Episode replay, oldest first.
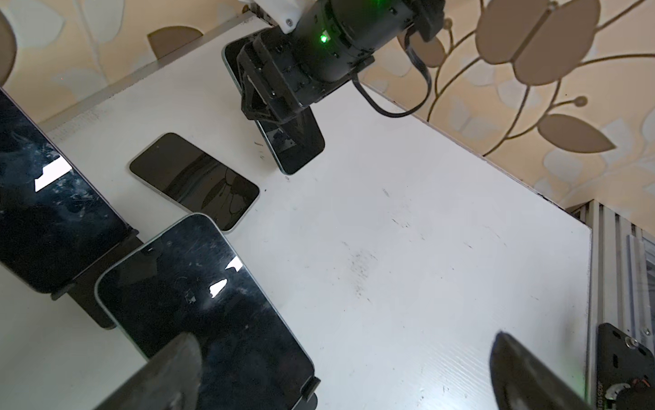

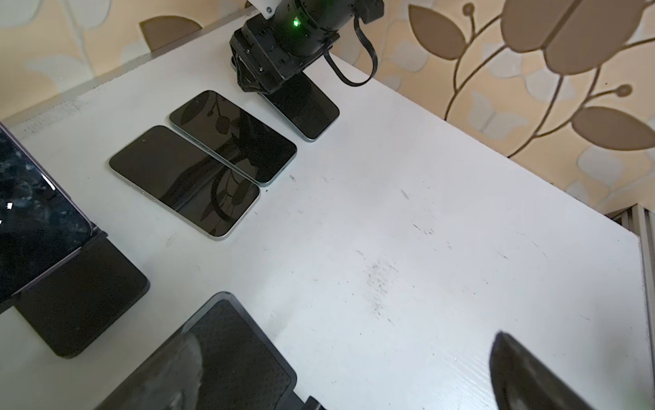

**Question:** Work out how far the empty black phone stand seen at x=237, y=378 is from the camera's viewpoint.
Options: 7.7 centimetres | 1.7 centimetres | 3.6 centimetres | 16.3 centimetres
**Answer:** 16.3 centimetres

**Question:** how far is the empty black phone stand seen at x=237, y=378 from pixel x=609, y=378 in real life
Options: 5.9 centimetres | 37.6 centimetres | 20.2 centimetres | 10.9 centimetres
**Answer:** 37.6 centimetres

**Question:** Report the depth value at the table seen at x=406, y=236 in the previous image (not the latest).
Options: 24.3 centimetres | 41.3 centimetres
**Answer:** 41.3 centimetres

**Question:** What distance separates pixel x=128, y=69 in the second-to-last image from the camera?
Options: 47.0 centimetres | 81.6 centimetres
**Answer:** 47.0 centimetres

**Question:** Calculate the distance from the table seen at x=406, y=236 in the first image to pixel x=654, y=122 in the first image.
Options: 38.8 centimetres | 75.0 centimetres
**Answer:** 38.8 centimetres

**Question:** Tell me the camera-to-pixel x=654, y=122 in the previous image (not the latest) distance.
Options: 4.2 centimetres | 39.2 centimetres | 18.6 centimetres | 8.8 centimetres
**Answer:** 39.2 centimetres

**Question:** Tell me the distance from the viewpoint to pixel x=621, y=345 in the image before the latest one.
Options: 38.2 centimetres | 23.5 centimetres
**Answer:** 38.2 centimetres

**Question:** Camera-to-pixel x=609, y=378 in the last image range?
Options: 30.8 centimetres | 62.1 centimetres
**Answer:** 30.8 centimetres

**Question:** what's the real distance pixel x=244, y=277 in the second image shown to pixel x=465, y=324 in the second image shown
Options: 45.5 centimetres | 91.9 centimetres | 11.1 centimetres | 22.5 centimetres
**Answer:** 22.5 centimetres

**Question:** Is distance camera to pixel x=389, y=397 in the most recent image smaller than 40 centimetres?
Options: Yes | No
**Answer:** Yes

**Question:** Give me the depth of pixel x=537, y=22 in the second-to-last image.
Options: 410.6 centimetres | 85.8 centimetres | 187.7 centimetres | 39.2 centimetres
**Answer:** 39.2 centimetres

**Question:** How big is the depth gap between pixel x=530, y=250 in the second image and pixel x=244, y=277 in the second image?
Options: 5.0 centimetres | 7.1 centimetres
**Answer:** 7.1 centimetres

